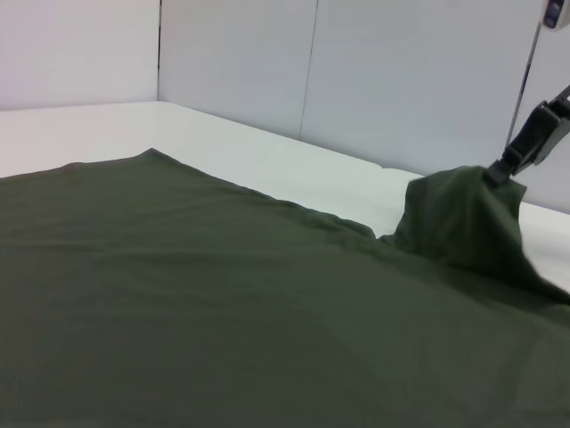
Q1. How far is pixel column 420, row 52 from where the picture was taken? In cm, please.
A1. 88.9 cm.

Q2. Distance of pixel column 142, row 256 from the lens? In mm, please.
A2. 514 mm.

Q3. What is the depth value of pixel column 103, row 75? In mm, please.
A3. 1097 mm.

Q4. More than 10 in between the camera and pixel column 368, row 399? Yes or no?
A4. Yes.

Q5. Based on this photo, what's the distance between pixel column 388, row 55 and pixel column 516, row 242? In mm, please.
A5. 491 mm.

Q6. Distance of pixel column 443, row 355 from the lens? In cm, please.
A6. 41.9 cm.

